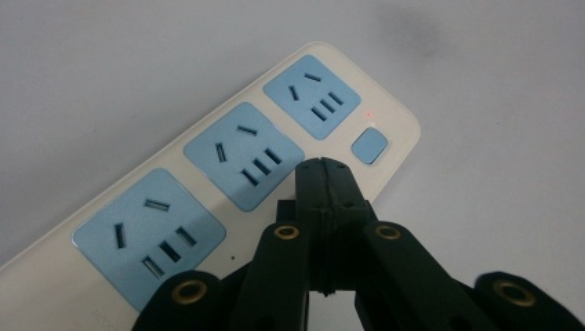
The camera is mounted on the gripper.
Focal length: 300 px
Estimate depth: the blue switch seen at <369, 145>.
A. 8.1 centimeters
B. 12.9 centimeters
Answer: B. 12.9 centimeters
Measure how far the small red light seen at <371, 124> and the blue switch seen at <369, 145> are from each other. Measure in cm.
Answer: 1.1 centimeters
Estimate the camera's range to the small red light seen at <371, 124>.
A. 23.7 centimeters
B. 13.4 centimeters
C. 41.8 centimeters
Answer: B. 13.4 centimeters
